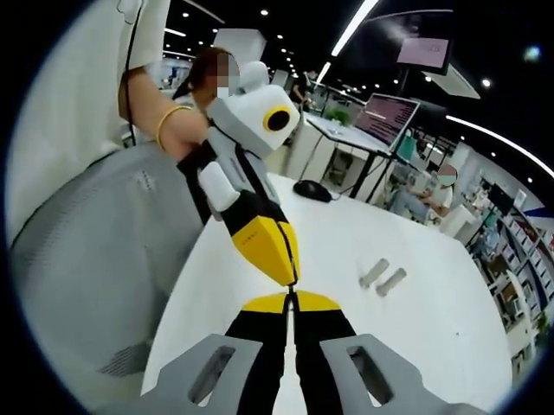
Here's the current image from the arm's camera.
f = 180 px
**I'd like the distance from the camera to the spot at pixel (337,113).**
2.933 m

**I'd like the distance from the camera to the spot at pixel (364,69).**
3.178 m

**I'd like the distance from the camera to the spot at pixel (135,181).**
0.168 m

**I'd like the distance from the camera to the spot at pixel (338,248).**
0.355 m

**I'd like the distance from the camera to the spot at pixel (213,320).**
0.179 m

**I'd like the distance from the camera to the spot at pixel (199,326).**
0.165 m

